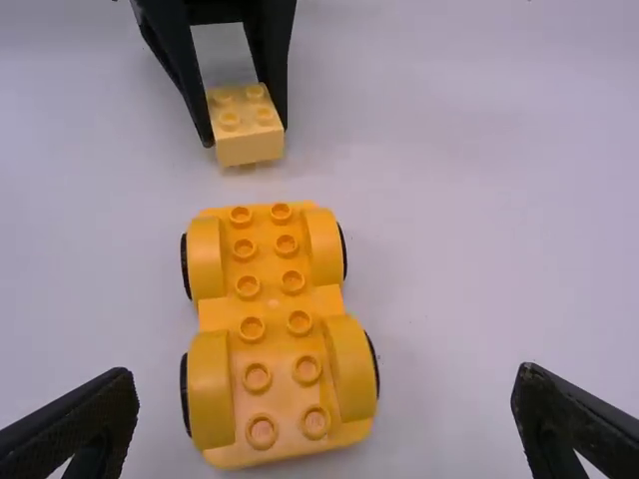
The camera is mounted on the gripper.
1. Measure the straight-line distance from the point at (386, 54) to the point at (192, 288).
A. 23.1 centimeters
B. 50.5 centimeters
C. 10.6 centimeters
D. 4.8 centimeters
A
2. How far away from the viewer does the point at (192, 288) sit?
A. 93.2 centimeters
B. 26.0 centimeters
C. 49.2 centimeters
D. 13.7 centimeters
D
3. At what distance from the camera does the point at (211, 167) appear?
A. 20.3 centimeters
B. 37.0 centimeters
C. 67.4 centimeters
A
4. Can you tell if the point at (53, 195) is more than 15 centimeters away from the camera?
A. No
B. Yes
B
